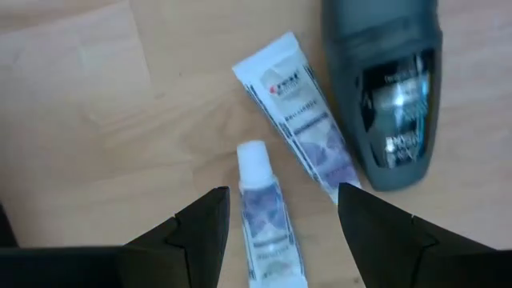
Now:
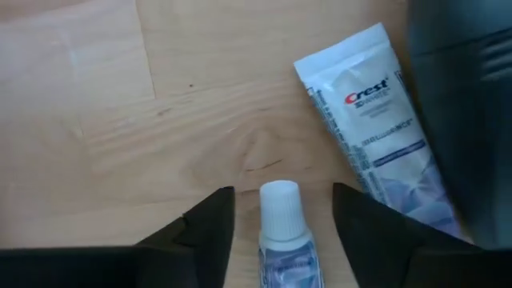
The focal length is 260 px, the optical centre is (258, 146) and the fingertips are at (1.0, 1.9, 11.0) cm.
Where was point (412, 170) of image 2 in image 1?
[320, 133]
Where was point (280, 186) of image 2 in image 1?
[252, 145]
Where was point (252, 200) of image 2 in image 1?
[233, 159]
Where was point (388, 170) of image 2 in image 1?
[304, 136]
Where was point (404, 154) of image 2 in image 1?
[313, 124]
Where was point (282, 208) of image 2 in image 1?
[254, 160]
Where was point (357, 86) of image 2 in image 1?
[277, 79]
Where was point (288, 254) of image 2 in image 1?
[260, 192]
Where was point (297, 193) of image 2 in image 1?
[264, 148]
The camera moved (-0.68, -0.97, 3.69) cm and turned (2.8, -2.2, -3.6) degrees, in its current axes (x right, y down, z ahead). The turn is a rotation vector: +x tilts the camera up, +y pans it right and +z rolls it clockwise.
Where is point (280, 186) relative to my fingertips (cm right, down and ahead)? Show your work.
Match in image 1: (252, 145)
Lens distortion: small
Without the rotation = (252, 145) rotated by (-2.8, 2.2, 3.6) degrees = (262, 158)
Disparity in y = 158 - 186 = -28 px
Pixels from centre = 158 - 146 = 12 px
Depth = (focal length * move down - pixels from centre * move ahead) / disparity = (260 * (-0.97) - 12 * 3.69) / (-28) = (-252.2 - 44.28) / (-28) = -296.48 / (-28) = 10.6 cm
Right of the camera = (x - centre x) * depth / focal length = (280 - 258) * 10.6 / 260 = 0.9 cm
Down from the camera = (y - centre y) * depth / focal length = (186 - 146) * 10.6 / 260 = 1.6 cm
From the fingertips = (right, down, depth) - fingertips = (0.9, 1.6, 10.6) - (1.0, 1.9, 11.0) = (-0.1, -0.3, -0.4) cm
Would the fingertips close on that exact spot? yes
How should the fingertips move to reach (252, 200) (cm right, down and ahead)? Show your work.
Match in image 1: (233, 159)
Lens distortion: small
Without the rotation = (233, 159) rotated by (-2.8, 2.2, 3.6) degrees = (242, 170)
Disparity in y = 170 - 200 = -30 px
Pixels from centre = 170 - 146 = 24 px
Depth = (focal length * move down - pixels from centre * move ahead) / disparity = (260 * (-0.97) - 24 * 3.69) / (-30) = (-252.2 - 88.56) / (-30) = -340.76 / (-30) = 11.4 cm
Right of the camera = (x - centre x) * depth / focal length = (252 - 258) * 11.4 / 260 = -0.3 cm
Down from the camera = (y - centre y) * depth / focal length = (200 - 146) * 11.4 / 260 = 2.4 cm
From the fingertips = (right, down, depth) - fingertips = (-0.3, 2.4, 11.4) - (1.0, 1.9, 11.0) = (-1.3, 0.5, 0.4) cm
Would the fingertips close on that exact spot? yes
